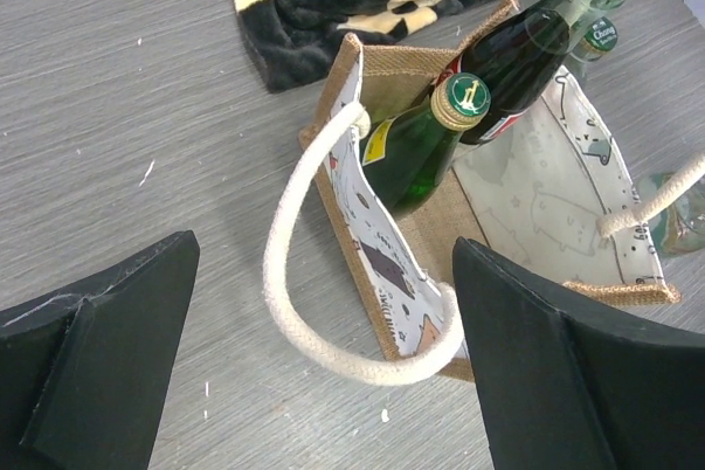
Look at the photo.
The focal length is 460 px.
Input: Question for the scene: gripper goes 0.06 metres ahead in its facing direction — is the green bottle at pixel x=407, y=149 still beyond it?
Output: yep
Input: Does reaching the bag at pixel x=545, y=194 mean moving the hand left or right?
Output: right
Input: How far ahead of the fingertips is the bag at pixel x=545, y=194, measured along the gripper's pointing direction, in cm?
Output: about 13.5 centimetres
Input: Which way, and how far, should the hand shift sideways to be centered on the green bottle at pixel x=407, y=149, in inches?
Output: 1.9 inches right
